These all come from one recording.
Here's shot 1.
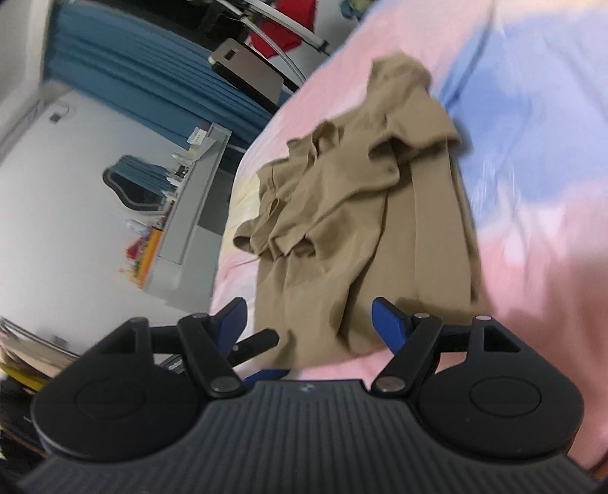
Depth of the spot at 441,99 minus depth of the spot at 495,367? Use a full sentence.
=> The depth of the spot at 441,99 exceeds that of the spot at 495,367 by 20.3 cm.
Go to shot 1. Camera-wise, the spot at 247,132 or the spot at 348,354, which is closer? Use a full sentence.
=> Of the spot at 247,132 and the spot at 348,354, the camera is closer to the spot at 348,354.
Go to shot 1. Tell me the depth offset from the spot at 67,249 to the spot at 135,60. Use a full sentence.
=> The camera's distance to the spot at 135,60 is greater than its distance to the spot at 67,249 by 23.9 cm.
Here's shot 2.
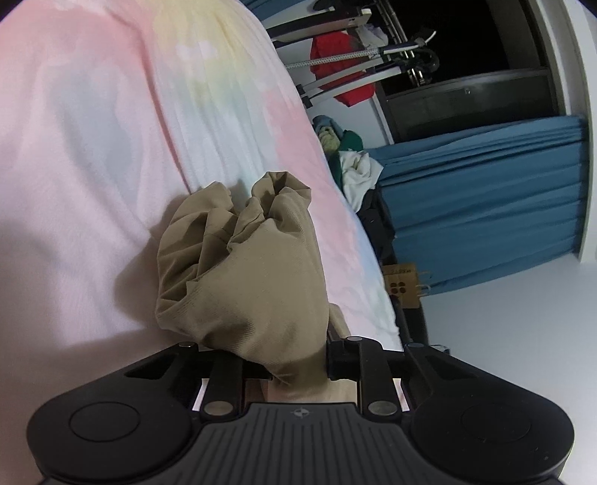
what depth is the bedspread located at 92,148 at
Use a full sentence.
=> From where the picture was taken, the bedspread located at 92,148 is about 12.0 cm away.
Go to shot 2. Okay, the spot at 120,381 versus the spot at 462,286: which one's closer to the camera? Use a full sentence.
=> Between the spot at 120,381 and the spot at 462,286, the lens is nearest to the spot at 120,381.
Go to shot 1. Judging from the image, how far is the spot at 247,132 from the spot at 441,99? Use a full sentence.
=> distance from the spot at 247,132 to the spot at 441,99 is roughly 190.5 cm
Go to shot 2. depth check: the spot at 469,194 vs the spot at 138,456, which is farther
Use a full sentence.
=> Between the spot at 469,194 and the spot at 138,456, the object deeper in the scene is the spot at 469,194.
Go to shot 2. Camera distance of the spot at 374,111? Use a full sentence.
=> As far as I can tell, the spot at 374,111 is 153.9 cm from the camera.
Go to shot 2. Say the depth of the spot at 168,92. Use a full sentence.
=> As far as I can tell, the spot at 168,92 is 18.7 cm from the camera.
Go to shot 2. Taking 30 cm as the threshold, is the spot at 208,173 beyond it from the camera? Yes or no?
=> No.
